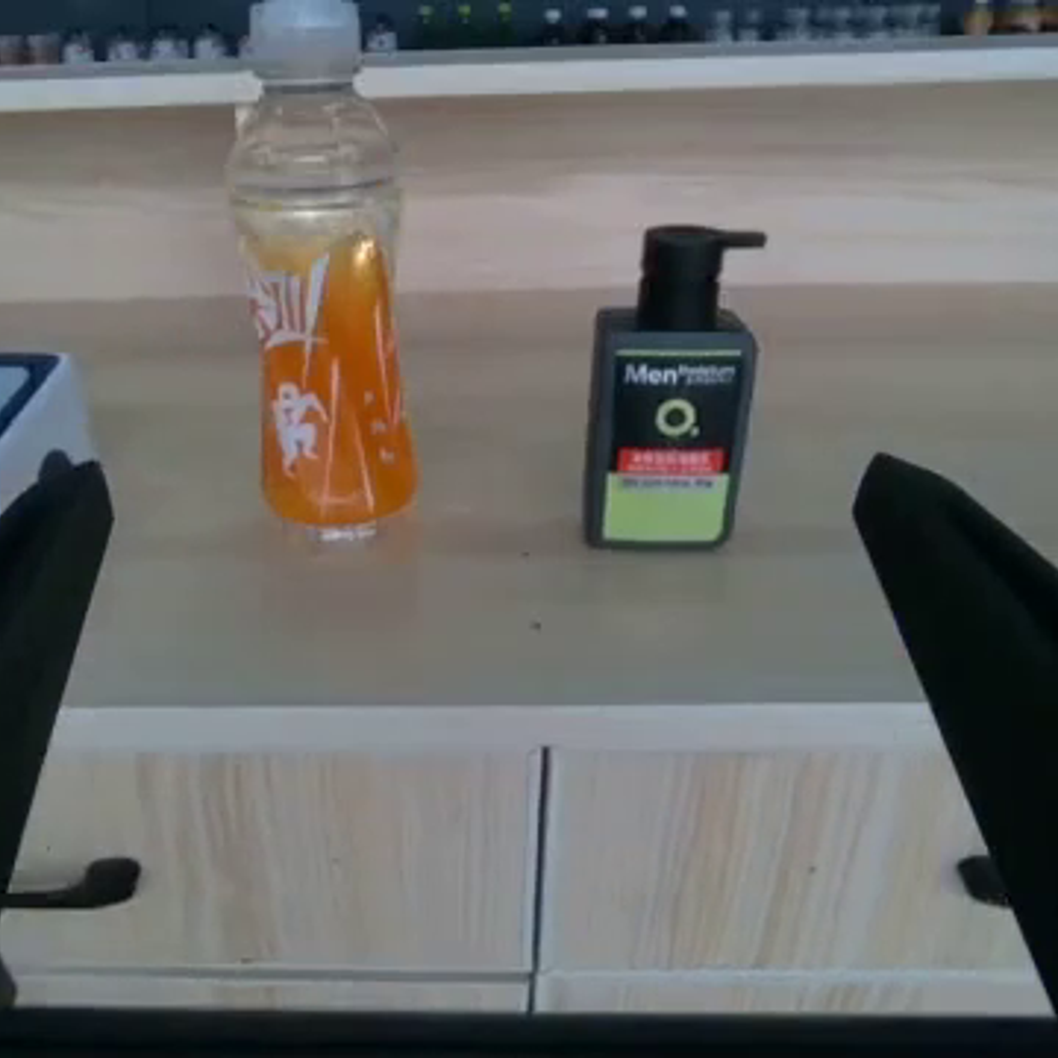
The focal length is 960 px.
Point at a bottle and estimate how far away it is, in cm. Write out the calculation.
Pixel: (674, 348)
Opposite edges: (660, 547), (684, 227)
Span in pixels = √((684 − 660)² + (547 − 227)²) = 321 px
True span ≈ 12.2 cm
Depth = focal length × true span / span in pixels = 960 × 12.2 / 321 = 36.5 cm
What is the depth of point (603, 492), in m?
0.37
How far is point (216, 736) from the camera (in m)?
0.32
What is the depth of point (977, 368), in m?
0.55
